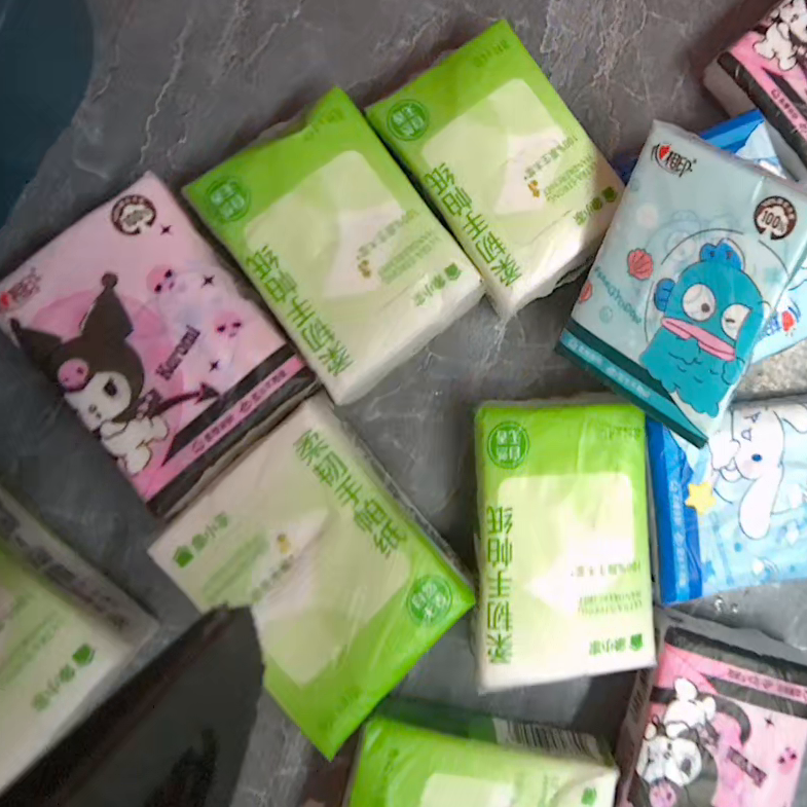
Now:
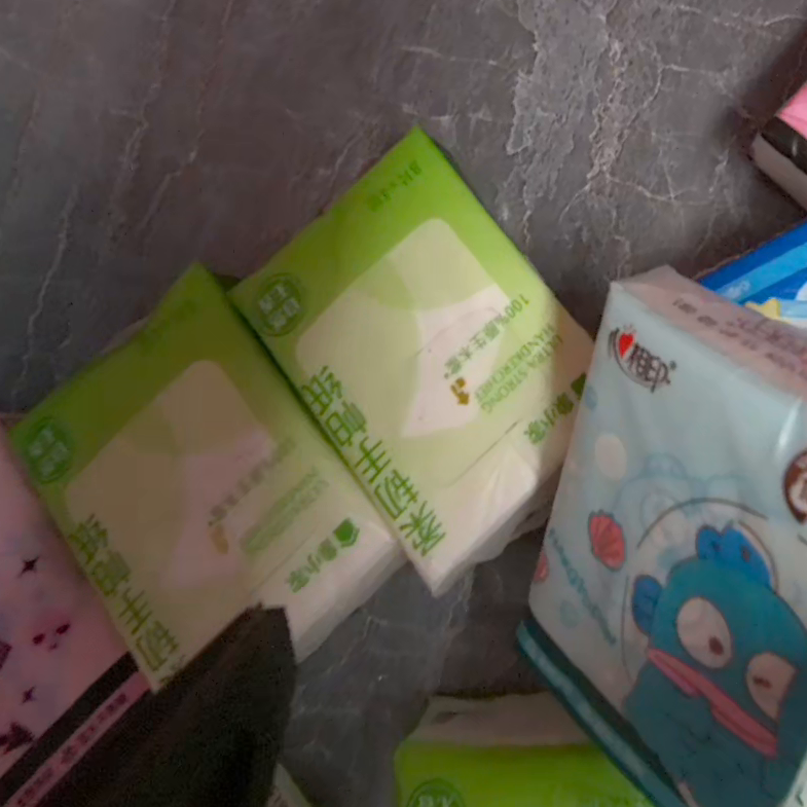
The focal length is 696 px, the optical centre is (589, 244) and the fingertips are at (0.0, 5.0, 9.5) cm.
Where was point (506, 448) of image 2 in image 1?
[561, 226]
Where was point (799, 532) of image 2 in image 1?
[759, 238]
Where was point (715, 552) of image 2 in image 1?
[710, 256]
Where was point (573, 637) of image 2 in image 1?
[608, 327]
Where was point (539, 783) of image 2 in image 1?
[573, 421]
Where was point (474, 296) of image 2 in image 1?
[543, 131]
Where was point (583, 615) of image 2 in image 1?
[617, 311]
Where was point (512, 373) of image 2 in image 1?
[566, 181]
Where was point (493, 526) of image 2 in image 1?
[549, 274]
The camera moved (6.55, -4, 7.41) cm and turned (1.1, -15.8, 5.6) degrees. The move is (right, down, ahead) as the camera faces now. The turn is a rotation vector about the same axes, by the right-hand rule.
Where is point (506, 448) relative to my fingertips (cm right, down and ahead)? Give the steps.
Match in image 1: (561, 226)
Lens distortion: small
With the camera's turn undone = (561, 226) rotated by (-1.1, 15.8, -5.6) degrees = (755, 232)
Shift in x = 755 - 506 = 249 px
Pixels from centre = 755 - 589 = 166 px
Depth = (focal length * move right - pixels from centre * move ahead) / shift = (696 * 6.55 - 166 * 7.41) / 249 = (4558.8 - 1230.06) / 249 = 3328.74 / 249 = 13.4 cm
Right of the camera: about -1.6 cm
Down from the camera: about 3.7 cm
From the fingertips = (right, down, depth) - fingertips = (-1.6, 3.7, 13.4) - (0.0, 5.0, 9.5) = (-1.6, -1.3, 3.9) cm
If I closed now, would that point be between the fingertips? no
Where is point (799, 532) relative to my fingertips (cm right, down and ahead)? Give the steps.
Match in image 1: (759, 238)
Lens distortion: small
With the camera's turn undone = (759, 238) rotated by (-1.1, 15.8, -5.6) degrees = (982, 223)
Shift in y = 223 - 532 = -309 px
Pixels from centre = 223 - 244 = -21 px
Depth = (focal length * move down - pixels from centre * move ahead) / shift = (696 * (-4) - (-21) * 7.41) / (-309) = (-2784 - (-155.61)) / (-309) = -2628.39 / (-309) = 8.5 cm
Right of the camera: about 2.6 cm
Down from the camera: about 3.3 cm
From the fingertips = (right, down, depth) - fingertips = (2.6, 3.3, 8.5) - (0.0, 5.0, 9.5) = (2.6, -1.7, -1.0) cm
If I closed now, would that point be between the fingertips? no
